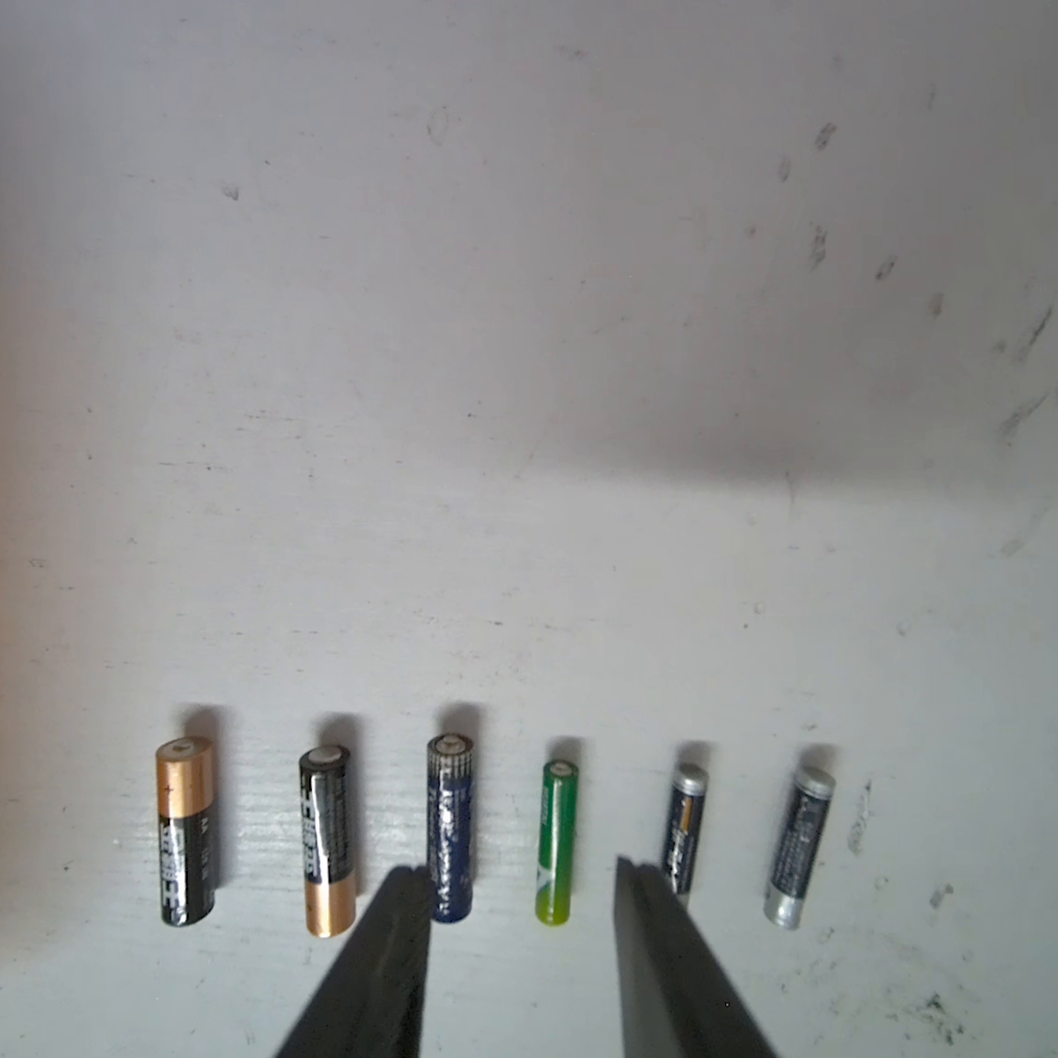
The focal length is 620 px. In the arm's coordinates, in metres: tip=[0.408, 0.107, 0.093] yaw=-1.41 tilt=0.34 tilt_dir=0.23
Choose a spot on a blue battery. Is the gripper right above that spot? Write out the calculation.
Blue battery: pixel (451, 750)
Going straight down, the gripper lands at: (524, 700)
Error right in the picture ≈ -0.020 m
Error up in the picture ≈ -0.010 m
Picture right, in the arm's axes = (cos(yaw), sin(yaw)) = (cos(-1.41), sin(-1.41)) = (0.160, -0.987)
Picture up, in the arm's axes = (-sin(yaw), cos(yaw)) = (0.987, 0.160)
Move = error right × picture right + error up × picture up = -0.020 × (0.160, -0.987) + (-0.010) × (0.987, 0.160) = (-0.013, 0.018) m
New position = tip + move = (0.408, 0.107) + (-0.013, 0.018) = (0.395, 0.125) m
Length of the move = √((-0.013)² + 0.018²) = 0.022 m
Lined up (within 0.02 m)? 0.022 ≥ 0.02, so no
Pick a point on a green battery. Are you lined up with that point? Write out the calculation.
Green battery: pixel (560, 773)
Going straight down, the gripper lands at: (524, 700)
Error right in the picture ≈ 0.009 m
Error up in the picture ≈ -0.017 m
Picture right, in the arm's axes = (cos(yaw), sin(yaw)) = (cos(-1.41), sin(-1.41)) = (0.160, -0.987)
Picture up, in the arm's axes = (-sin(yaw), cos(yaw)) = (0.987, 0.160)
Move = error right × picture right + error up × picture up = 0.009 × (0.160, -0.987) + (-0.017) × (0.987, 0.160) = (-0.015, -0.012) m
New position = tip + move = (0.408, 0.107) + (-0.015, -0.012) = (0.393, 0.095) m
Length of the move = √((-0.015)² + (-0.012)²) = 0.019 m
Lined up (within 0.02 m)? 0.019 < 0.02, so yes
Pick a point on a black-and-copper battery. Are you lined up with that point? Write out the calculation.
Black-and-copper battery: pixel (188, 754)
Going straight down, the gripper lands at: (524, 700)
Error right in the picture ≈ -0.093 m
Error up in the picture ≈ -0.012 m
Picture right, in the arm's axes = (cos(yaw), sin(yaw)) = (cos(-1.41), sin(-1.41)) = (0.160, -0.987)
Picture up, in the arm's axes = (-sin(yaw), cos(yaw)) = (0.987, 0.160)
Move = error right × picture right + error up × picture up = -0.093 × (0.160, -0.987) + (-0.012) × (0.987, 0.160) = (-0.027, 0.090) m
New position = tip + move = (0.408, 0.107) + (-0.027, 0.090) = (0.381, 0.197) m
Length of the move = √((-0.027)² + 0.090²) = 0.094 m
Lined up (within 0.02 m)? 0.094 ≥ 0.02, so no
